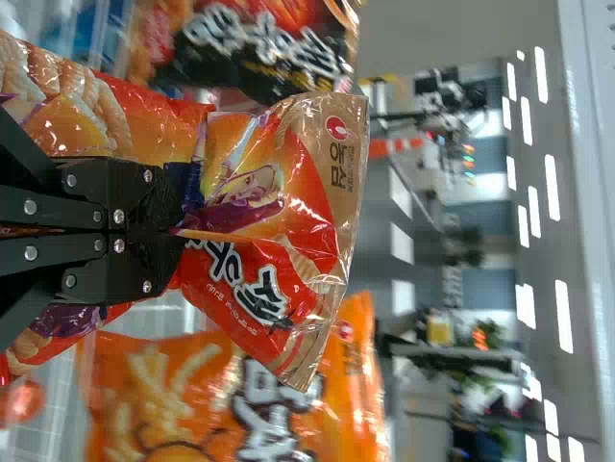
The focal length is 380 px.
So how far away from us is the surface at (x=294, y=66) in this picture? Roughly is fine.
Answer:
338mm.
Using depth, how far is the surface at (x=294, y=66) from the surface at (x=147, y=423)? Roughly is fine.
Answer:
They're about 309mm apart.
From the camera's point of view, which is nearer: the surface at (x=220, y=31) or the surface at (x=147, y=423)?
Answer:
The surface at (x=147, y=423), by the look of it.
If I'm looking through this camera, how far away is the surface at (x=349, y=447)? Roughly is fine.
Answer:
It's about 280mm away.
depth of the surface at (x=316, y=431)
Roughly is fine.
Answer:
Close to 278mm.
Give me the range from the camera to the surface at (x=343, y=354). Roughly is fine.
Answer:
Its depth is about 295mm.
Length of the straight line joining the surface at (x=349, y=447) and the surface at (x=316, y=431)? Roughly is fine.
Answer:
Looks like 27mm.
